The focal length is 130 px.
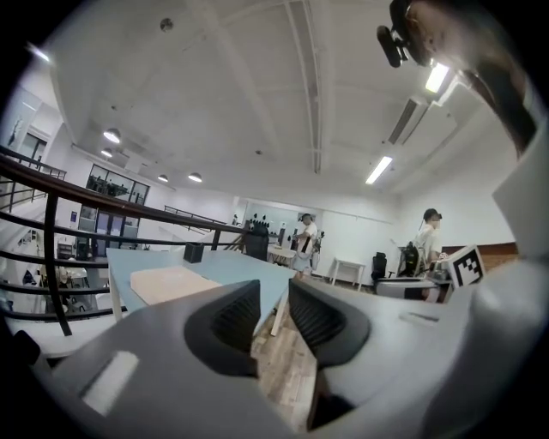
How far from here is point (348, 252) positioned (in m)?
3.705

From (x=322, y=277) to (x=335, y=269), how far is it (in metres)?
0.516

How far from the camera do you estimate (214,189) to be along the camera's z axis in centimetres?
496.8

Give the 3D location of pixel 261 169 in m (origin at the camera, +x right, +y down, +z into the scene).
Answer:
(-0.590, -1.818, 4.652)

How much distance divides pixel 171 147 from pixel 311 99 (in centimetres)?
532.7

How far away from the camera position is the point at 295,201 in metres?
4.260

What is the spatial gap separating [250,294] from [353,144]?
368.9cm

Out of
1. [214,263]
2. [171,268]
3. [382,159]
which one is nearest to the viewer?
[171,268]

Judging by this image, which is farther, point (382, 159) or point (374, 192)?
point (374, 192)

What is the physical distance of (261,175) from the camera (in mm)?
4628

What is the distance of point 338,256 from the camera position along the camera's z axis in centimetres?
375.1

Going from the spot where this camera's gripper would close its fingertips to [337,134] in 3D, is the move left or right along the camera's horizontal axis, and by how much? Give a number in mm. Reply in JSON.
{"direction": "right", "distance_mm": 1406}

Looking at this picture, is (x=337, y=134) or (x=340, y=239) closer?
(x=337, y=134)

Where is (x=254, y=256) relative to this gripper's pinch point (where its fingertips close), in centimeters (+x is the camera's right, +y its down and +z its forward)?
(-32.7, 50.4, 165.1)

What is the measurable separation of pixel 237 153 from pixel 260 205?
2745mm

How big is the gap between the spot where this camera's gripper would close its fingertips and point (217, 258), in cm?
101.3

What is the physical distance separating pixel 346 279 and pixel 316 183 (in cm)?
332.9

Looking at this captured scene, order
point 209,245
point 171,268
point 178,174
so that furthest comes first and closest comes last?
point 178,174, point 209,245, point 171,268

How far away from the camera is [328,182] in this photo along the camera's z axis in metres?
4.134

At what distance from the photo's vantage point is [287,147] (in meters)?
3.558

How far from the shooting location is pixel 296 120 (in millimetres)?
2515

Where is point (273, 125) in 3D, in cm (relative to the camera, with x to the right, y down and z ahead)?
(-9.3, -232.3, 284.2)

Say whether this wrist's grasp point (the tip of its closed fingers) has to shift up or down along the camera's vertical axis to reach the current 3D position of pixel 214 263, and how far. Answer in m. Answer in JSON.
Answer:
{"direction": "down", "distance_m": 0.270}

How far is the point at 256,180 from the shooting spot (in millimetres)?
4648

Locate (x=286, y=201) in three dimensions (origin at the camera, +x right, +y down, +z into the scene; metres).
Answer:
(0.312, -0.561, 4.333)

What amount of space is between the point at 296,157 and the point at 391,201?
3685 mm

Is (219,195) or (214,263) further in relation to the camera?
(219,195)
